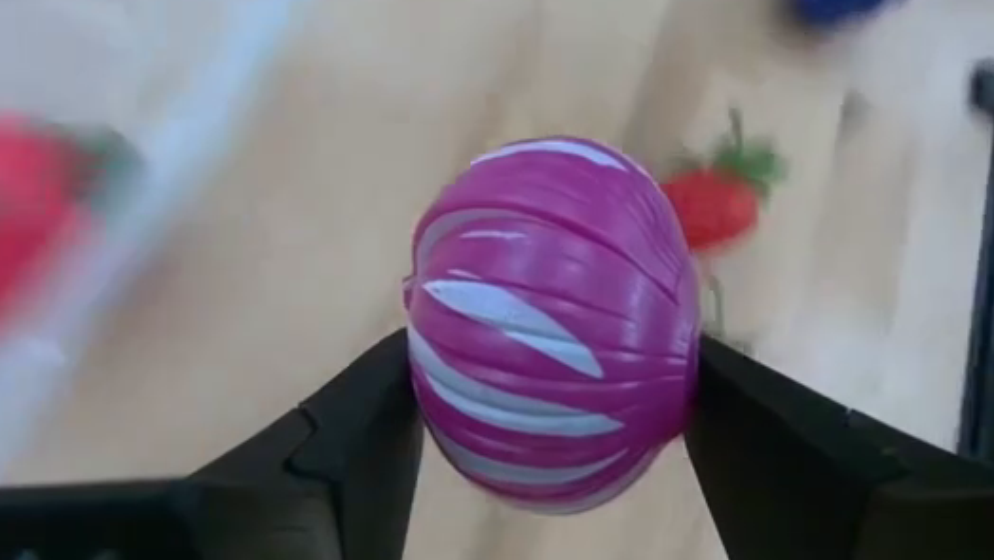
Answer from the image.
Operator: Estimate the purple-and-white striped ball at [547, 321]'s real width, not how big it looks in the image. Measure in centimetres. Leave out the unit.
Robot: 4.1
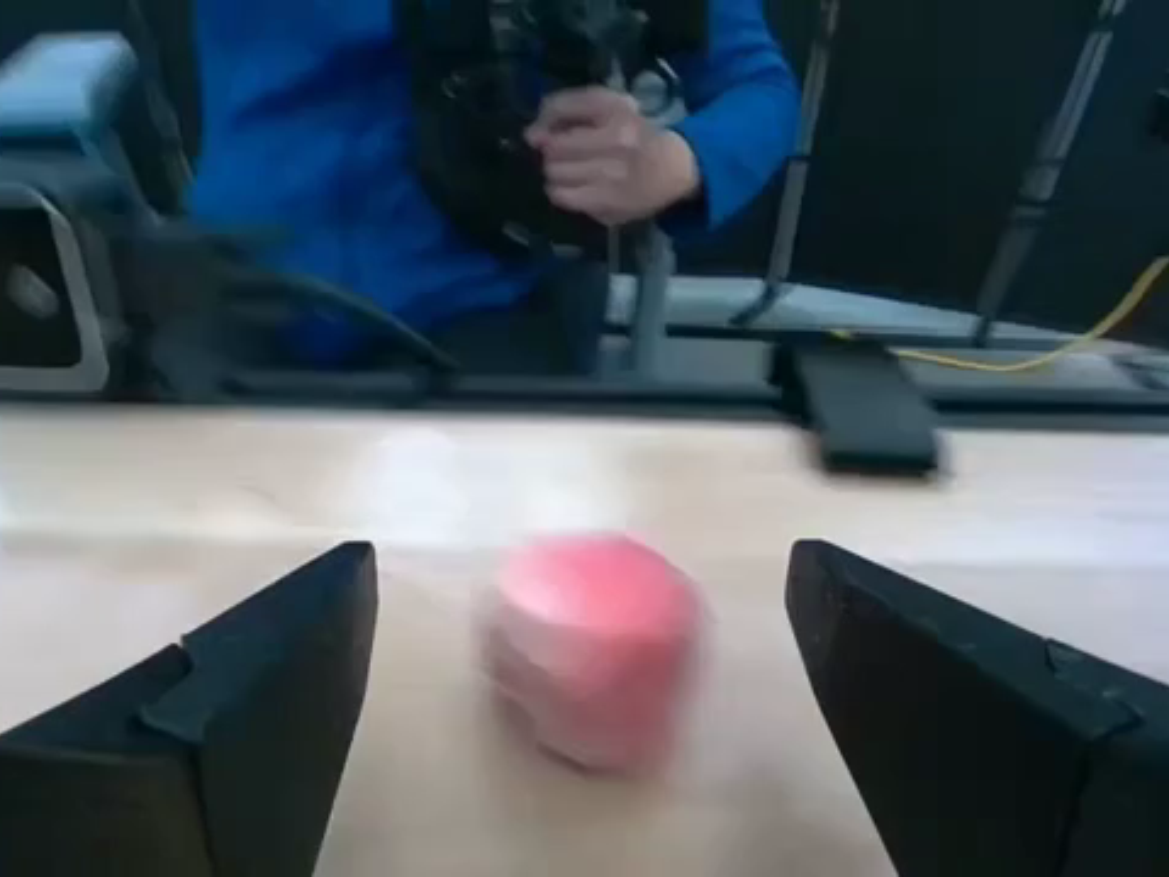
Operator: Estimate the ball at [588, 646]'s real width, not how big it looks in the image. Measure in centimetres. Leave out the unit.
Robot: 2.8
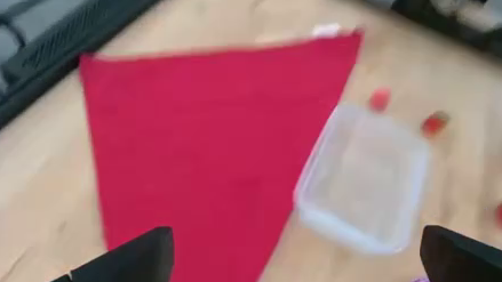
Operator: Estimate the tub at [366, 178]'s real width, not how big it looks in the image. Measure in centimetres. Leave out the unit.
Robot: 14.5
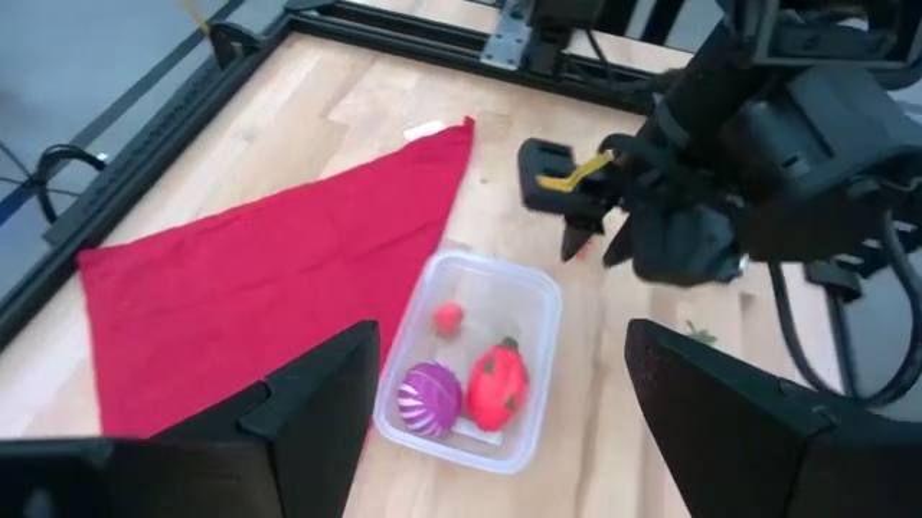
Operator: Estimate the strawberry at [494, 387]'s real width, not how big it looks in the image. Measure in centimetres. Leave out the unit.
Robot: 4.8
